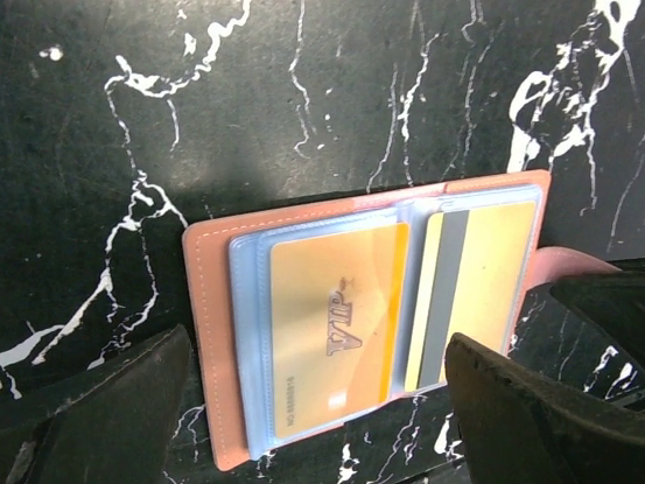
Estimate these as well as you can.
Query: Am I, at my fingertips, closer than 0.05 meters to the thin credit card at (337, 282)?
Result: Yes
